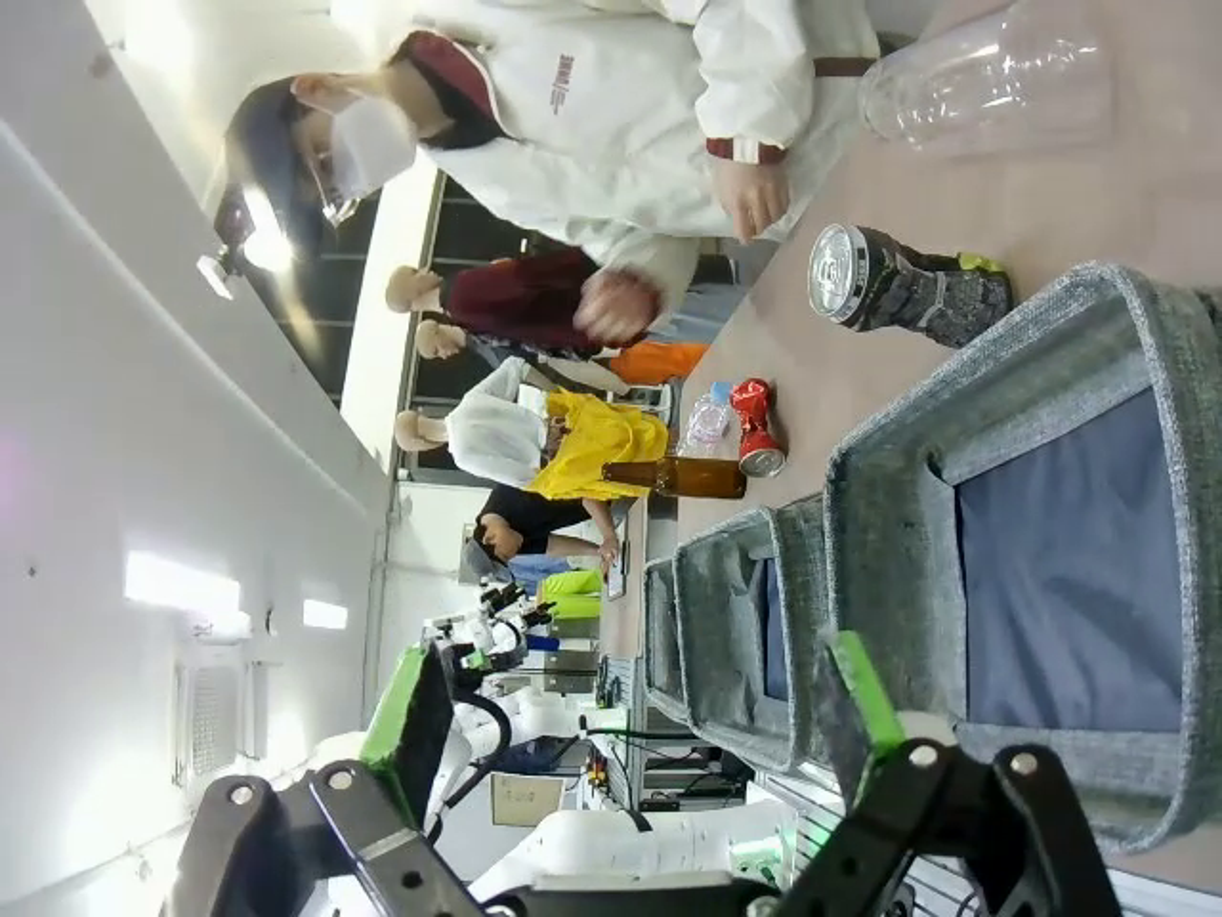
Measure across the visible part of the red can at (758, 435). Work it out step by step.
Actual span ≈ 12.0 cm
Endpoints: (752, 378), (764, 477)
Apparent span = √((764 - 752)² + (477 - 378)²) = 100 px
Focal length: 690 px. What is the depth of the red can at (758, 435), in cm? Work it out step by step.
Distance from the camera = focal length · actual span / apparent span = 690 · 12.0 / 100 = 82.8 cm
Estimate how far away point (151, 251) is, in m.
2.112
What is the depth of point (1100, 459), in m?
0.294
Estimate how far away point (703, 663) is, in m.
0.774
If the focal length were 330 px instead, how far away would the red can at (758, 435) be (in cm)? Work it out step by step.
Distance from the camera = focal length · actual span / apparent span = 330 · 12.0 / 100 = 39.6 cm
